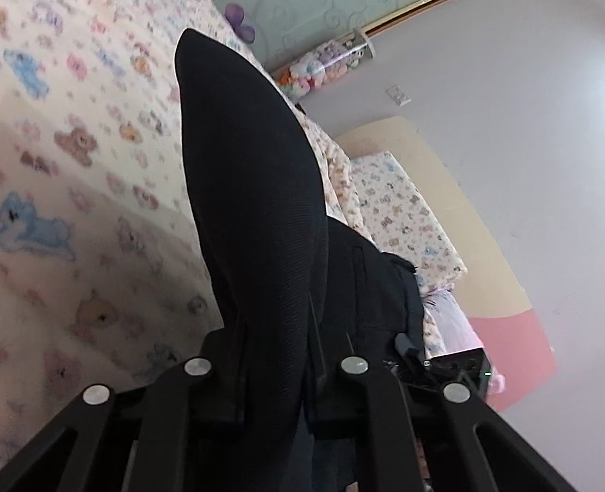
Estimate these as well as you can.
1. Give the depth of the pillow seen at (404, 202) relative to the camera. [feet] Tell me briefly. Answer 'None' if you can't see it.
It's 4.3 feet away.
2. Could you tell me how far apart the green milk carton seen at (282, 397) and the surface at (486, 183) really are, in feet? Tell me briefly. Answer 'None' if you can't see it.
None
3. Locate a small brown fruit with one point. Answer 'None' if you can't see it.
None
